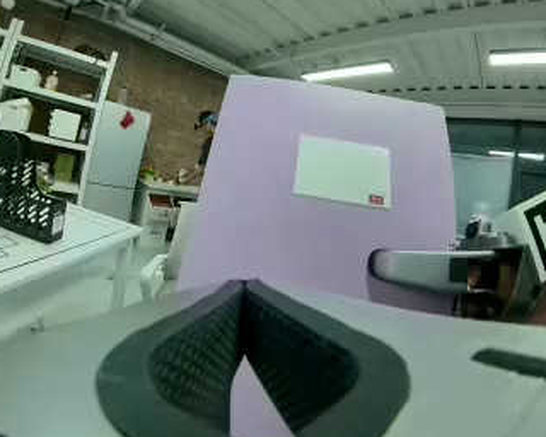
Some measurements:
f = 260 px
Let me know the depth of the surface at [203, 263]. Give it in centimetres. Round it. Around 21 centimetres.
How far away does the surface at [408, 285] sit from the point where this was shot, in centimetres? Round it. It's 20 centimetres away.
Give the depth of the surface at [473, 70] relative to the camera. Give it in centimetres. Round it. It's roughly 263 centimetres from the lens.
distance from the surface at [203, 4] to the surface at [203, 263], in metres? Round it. My estimate is 3.25 metres.
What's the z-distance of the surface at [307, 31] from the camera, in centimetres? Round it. About 262 centimetres.
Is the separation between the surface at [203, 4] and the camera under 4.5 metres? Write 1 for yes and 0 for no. 1
